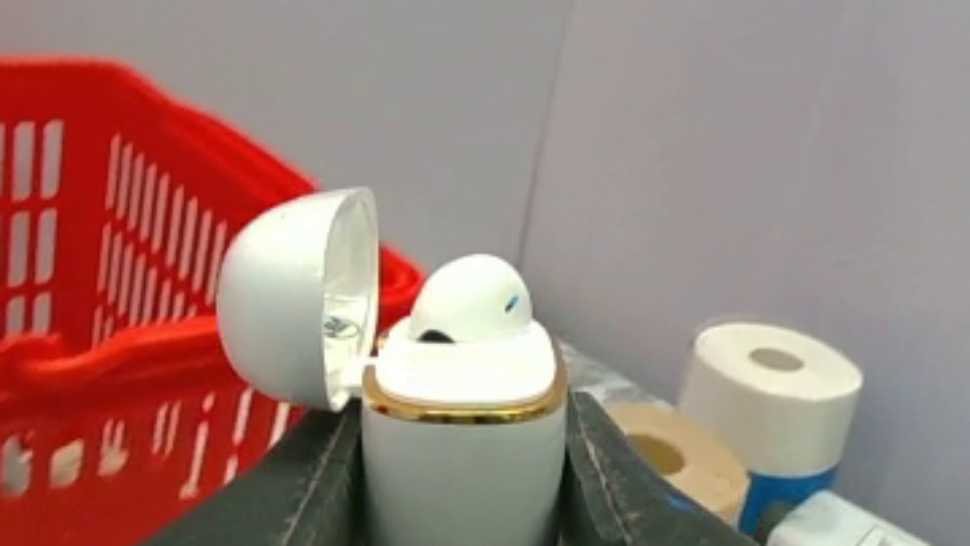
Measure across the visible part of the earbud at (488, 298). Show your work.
True span: about 1.4 cm
Edges: (417, 298), (528, 298)
Span in the image = 528 - 417 = 111 px
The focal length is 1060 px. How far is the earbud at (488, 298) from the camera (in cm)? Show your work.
Depth = focal length * true span / span in the image = 1060 * 1.4 / 111 = 13.4 cm
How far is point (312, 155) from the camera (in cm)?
77.6
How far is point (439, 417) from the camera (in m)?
0.107
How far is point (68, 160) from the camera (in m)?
0.581
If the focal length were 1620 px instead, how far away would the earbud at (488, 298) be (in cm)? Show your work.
Depth = focal length * true span / span in the image = 1620 * 1.4 / 111 = 20.4 cm
